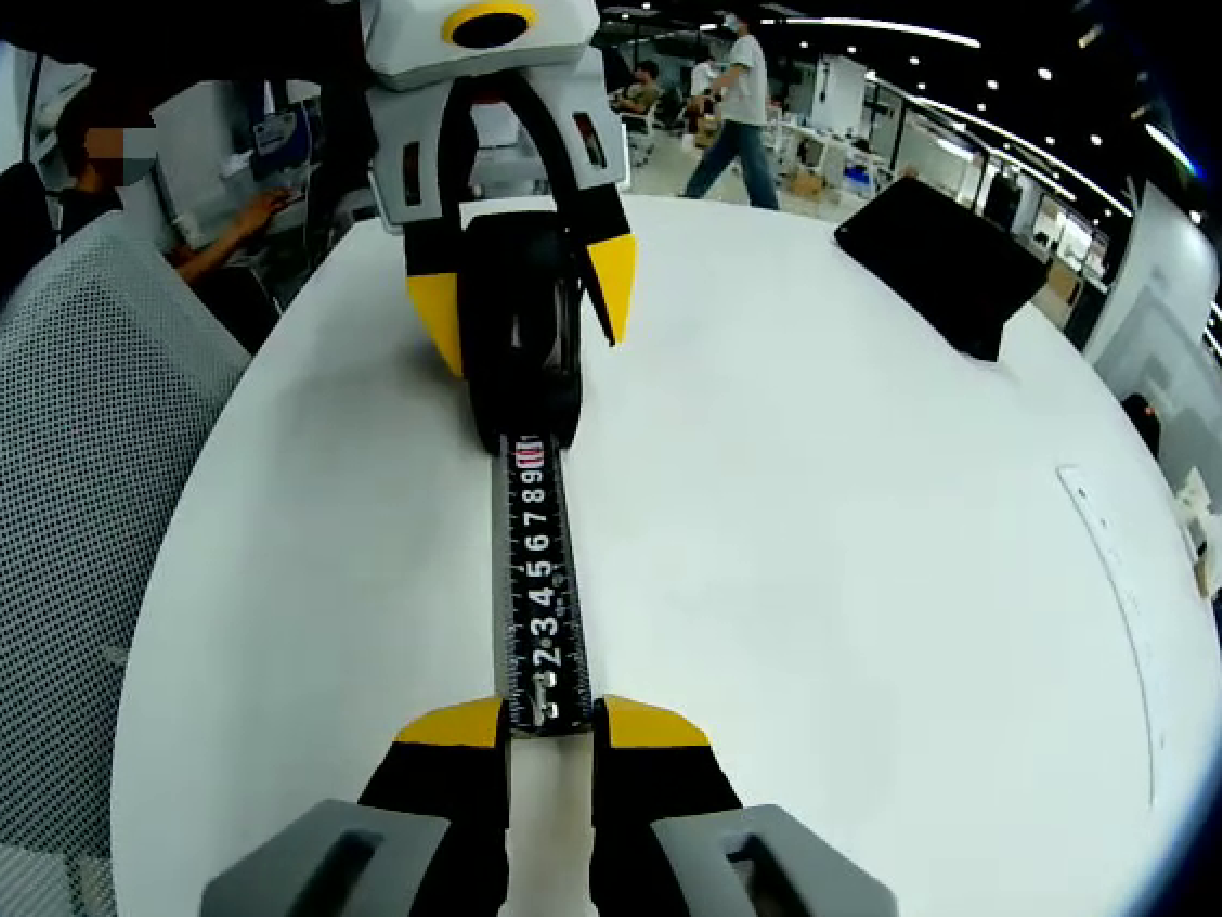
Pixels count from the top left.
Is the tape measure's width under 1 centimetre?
no
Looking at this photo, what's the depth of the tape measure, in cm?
13.1 centimetres
